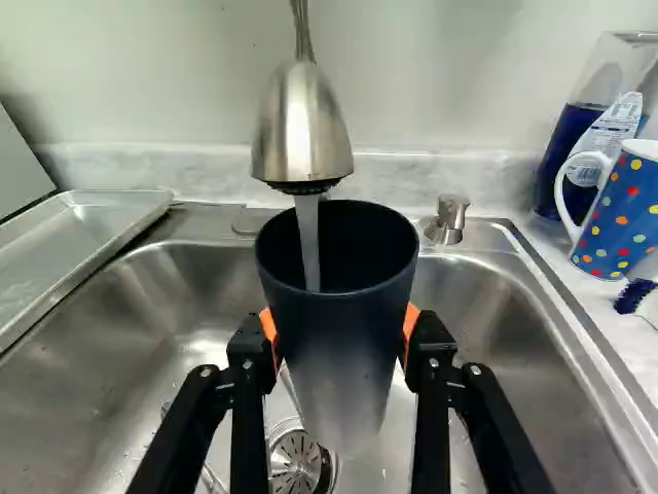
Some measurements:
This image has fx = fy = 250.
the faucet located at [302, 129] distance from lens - 4 inches.
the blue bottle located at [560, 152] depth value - 12 inches.
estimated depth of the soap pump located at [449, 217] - 13 inches.
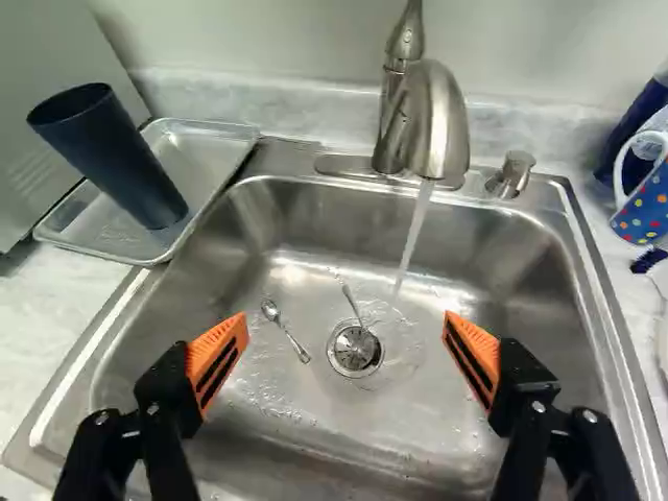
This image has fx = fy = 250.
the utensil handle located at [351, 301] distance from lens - 21 inches.
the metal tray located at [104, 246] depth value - 14 inches.
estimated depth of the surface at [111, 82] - 16 inches.
